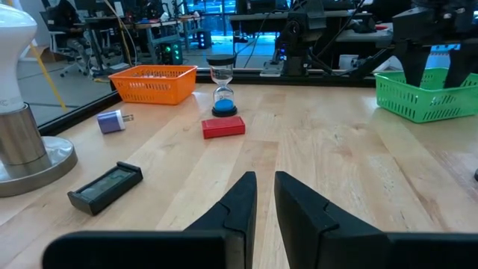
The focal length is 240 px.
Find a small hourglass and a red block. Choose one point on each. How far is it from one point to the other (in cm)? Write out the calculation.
Small hourglass: pixel (221, 62), depth ≈ 37.9 cm
Red block: pixel (222, 126), depth ≈ 35.0 cm
Offset across the image ≈ 10.2 cm
Depth offset = 37.9 - 35.0 = 2.9 cm
Distance = sqrt(offset across the image^2 + depth offset^2) = sqrt(10.2^2 + 2.9^2) = 10.6 cm
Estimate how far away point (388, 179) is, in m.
0.255
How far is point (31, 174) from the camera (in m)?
0.258
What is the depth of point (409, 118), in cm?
37.8
